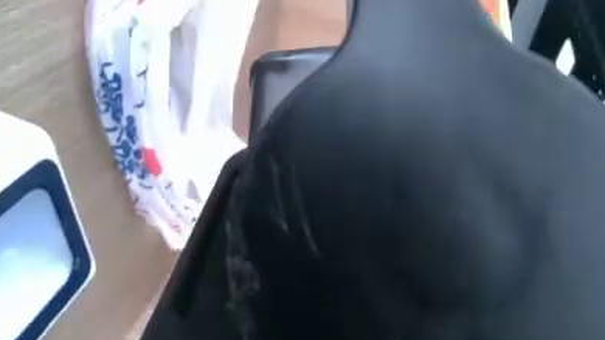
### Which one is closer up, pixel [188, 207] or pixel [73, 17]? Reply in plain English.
Of pixel [188, 207] and pixel [73, 17], the camera is closer to pixel [73, 17].

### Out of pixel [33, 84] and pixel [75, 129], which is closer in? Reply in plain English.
Between pixel [33, 84] and pixel [75, 129], the one that comes first in depth is pixel [33, 84].

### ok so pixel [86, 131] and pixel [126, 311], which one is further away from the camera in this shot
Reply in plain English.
As for pixel [86, 131] and pixel [126, 311], the farther away is pixel [126, 311].

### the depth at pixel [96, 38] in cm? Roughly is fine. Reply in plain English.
From the lens, pixel [96, 38] is about 35 cm away.

